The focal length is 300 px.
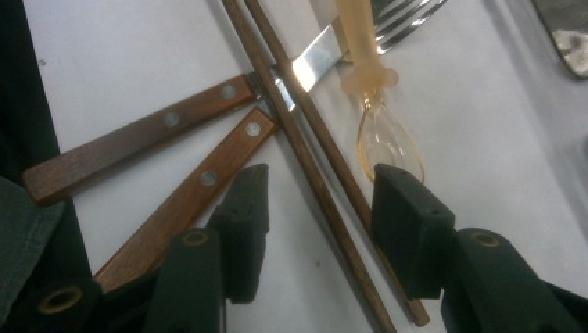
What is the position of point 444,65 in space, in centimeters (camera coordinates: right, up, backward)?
(7.7, 5.2, -15.4)

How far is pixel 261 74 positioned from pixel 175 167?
2.20 inches

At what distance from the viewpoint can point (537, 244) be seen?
0.14m

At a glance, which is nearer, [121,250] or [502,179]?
[121,250]

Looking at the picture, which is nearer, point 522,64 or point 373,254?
point 373,254

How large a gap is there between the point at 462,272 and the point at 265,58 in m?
0.12

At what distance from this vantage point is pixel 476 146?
148 mm

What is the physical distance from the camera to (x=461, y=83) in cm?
15.3

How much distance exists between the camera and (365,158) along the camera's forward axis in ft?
0.46

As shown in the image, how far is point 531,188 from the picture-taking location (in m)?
0.15

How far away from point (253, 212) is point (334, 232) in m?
0.07

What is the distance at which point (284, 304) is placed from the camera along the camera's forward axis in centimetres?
12.8

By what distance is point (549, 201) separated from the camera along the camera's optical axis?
0.15 metres

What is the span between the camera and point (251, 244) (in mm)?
73

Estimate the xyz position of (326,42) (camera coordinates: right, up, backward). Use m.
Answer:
(0.016, 0.058, -0.142)

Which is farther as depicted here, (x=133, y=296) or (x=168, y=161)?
(x=168, y=161)

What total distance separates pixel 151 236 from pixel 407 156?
11.7 cm

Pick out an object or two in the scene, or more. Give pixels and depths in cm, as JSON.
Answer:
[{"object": "translucent amber spoon", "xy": [377, 118], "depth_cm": 14.5}]
